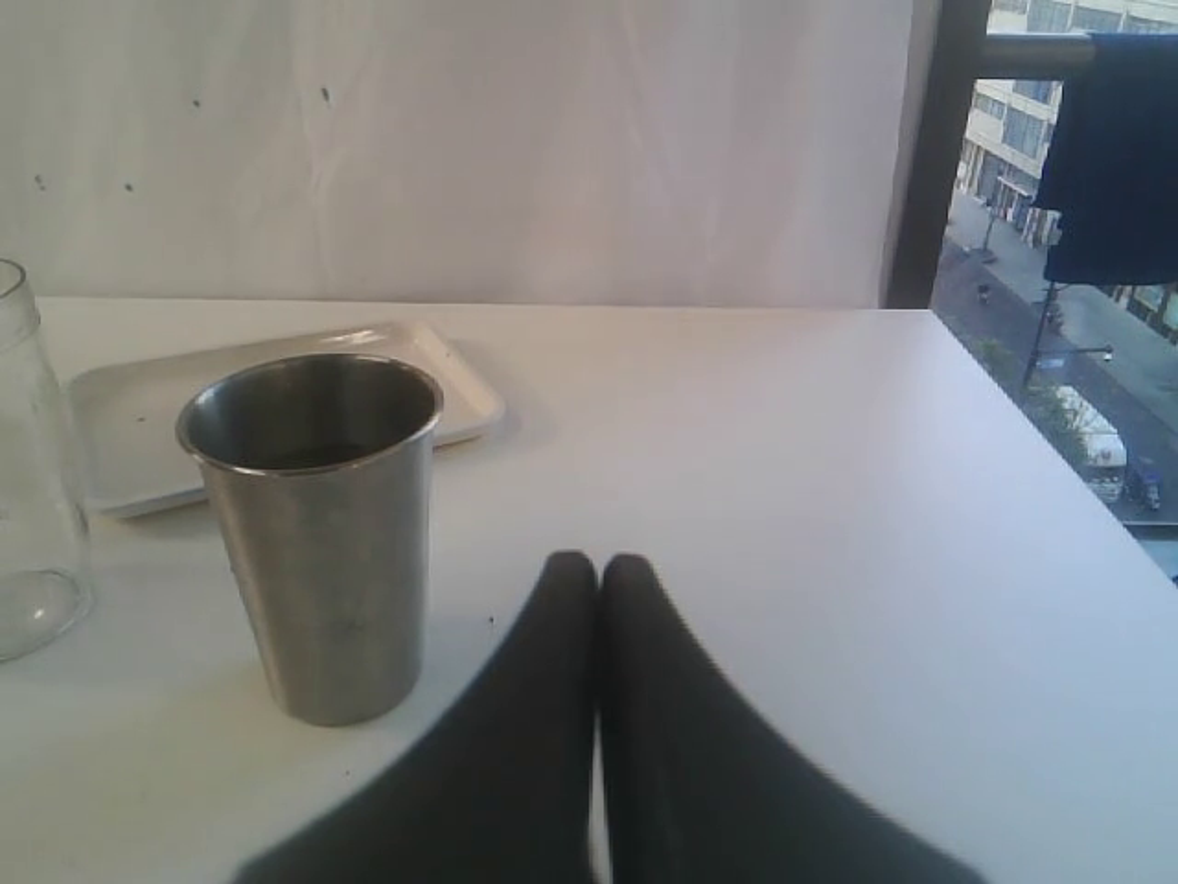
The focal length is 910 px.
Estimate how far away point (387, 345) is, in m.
0.673
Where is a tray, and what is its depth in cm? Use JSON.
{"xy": [129, 433], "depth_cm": 55.2}
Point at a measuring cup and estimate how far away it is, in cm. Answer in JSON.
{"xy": [332, 571], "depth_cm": 31.2}
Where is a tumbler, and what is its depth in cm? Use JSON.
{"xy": [323, 535], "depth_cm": 30.2}
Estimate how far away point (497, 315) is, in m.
0.731
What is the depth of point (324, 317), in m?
0.721
